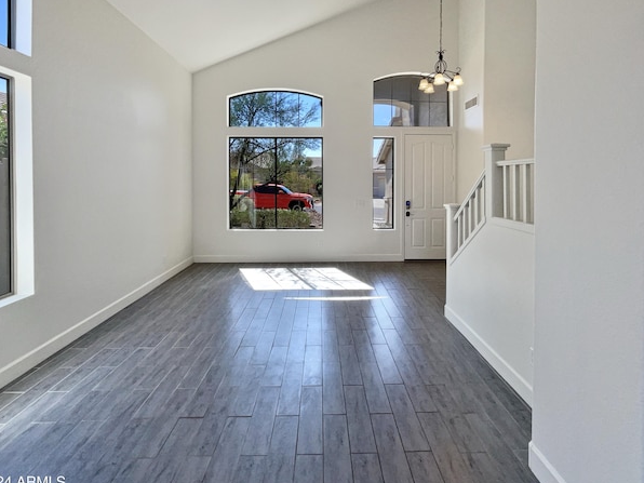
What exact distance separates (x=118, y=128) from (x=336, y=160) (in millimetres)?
4115

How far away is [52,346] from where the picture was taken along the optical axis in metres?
3.66

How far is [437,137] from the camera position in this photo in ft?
27.6

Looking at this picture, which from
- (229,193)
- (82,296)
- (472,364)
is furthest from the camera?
(229,193)

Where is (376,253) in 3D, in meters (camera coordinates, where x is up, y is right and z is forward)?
(-0.22, 0.99, 8.45)

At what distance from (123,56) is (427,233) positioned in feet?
18.5

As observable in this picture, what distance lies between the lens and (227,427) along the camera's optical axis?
8.22ft

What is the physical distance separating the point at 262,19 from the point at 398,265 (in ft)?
14.5

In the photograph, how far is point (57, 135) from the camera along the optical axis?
3.79m

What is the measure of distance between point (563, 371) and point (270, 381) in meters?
1.89

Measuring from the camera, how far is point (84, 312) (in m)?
4.23

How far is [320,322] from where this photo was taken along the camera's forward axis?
456cm

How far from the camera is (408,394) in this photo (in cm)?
291

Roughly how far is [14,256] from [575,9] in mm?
3703

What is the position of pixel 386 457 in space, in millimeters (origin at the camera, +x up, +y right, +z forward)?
(-1026, 306, 2203)

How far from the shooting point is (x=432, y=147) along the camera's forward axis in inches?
332

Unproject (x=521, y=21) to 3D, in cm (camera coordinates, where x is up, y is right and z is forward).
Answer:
(328, 297, 697)

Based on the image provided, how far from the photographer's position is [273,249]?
27.6ft

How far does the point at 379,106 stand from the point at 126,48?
454 centimetres

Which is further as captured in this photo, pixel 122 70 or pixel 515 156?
pixel 515 156

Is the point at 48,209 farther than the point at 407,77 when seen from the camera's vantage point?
No

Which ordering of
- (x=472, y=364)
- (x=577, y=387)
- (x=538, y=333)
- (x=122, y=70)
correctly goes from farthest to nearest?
1. (x=122, y=70)
2. (x=472, y=364)
3. (x=538, y=333)
4. (x=577, y=387)

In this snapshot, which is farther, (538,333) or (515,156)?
(515,156)
